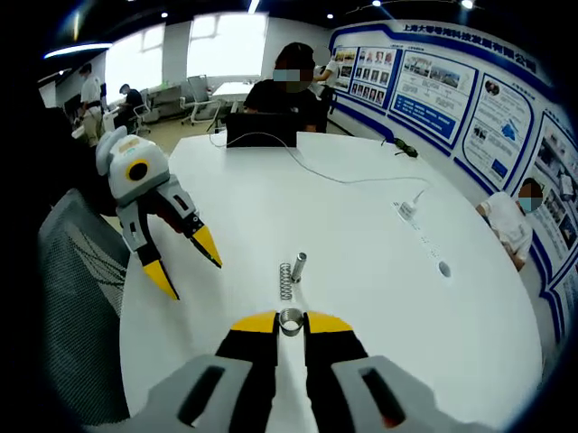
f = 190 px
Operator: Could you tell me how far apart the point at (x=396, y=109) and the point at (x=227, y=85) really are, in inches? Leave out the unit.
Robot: 104.4
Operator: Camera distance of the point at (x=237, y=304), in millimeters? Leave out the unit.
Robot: 225
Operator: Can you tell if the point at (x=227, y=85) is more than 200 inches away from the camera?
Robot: no
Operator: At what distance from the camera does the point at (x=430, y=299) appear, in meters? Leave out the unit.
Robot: 0.254
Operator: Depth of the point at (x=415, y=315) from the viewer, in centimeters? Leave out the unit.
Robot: 23.4
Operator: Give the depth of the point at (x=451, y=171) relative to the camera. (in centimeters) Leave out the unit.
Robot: 149.1
